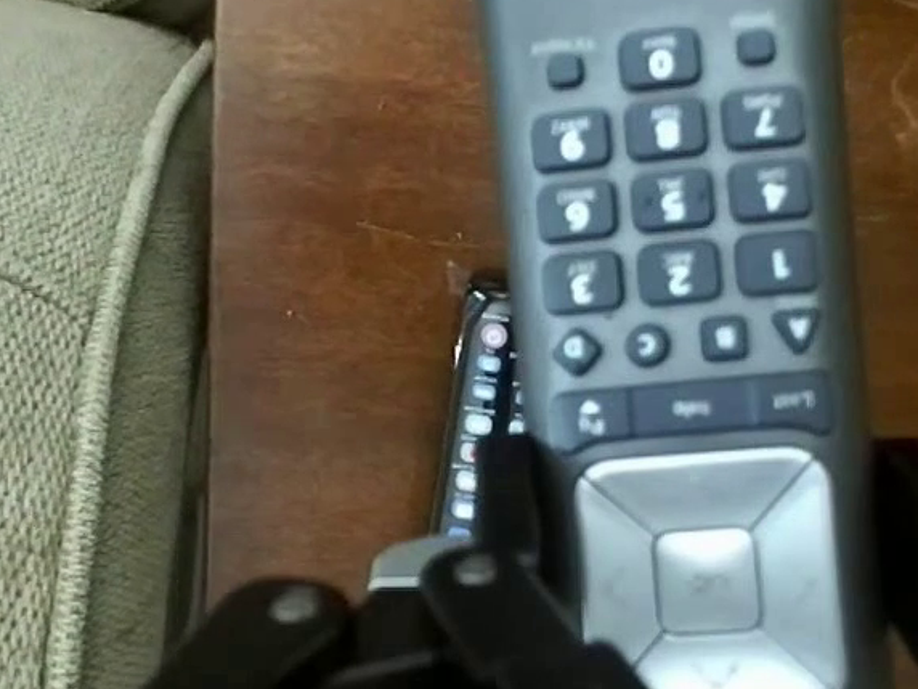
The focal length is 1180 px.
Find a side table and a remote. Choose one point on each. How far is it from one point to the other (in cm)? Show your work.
Side table: pixel (357, 93), depth: about 38.6 cm
Remote: pixel (678, 174), depth: about 15.8 cm
Gap across the image: about 9.2 cm
Depth gap = 38.6 - 15.8 = 22.8 cm
Total distance = sqrt(gap across the image^2 + depth gap^2) = sqrt(9.2^2 + 22.8^2) = 24.6 cm
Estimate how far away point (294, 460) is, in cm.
40.3
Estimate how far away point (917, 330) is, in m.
0.438
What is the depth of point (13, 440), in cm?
28.9
